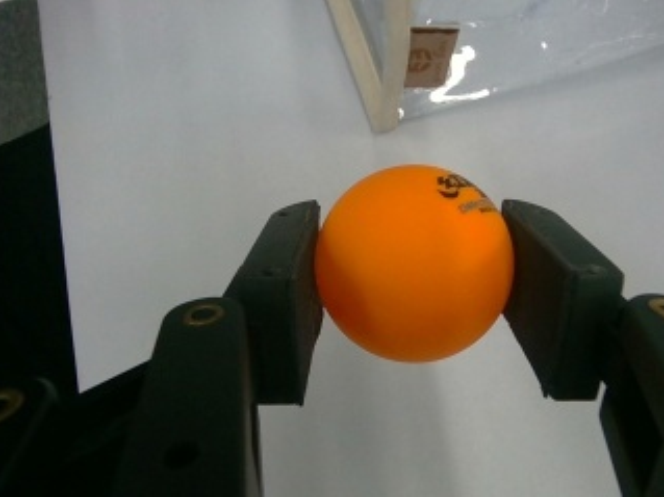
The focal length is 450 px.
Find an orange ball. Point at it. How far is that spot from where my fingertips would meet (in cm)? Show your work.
Where the fingertips would meet: pixel (413, 282), depth ≈ 11.2 cm
Orange ball: pixel (415, 263), depth ≈ 8.9 cm
Ahead = object depth − fingertip depth = 8.9 − 11.2 = -2.3 cm
Right of the fingertips ≈ -0.1 cm
Down from the fingertips ≈ -0.5 cm
Total distance = √(ahead² + right² + down²) = √((-2.3)² + (-0.1)² + (-0.5)²) = 2.4 cm
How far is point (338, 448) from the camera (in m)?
0.19
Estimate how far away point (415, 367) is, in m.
0.19
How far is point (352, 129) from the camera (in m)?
0.21
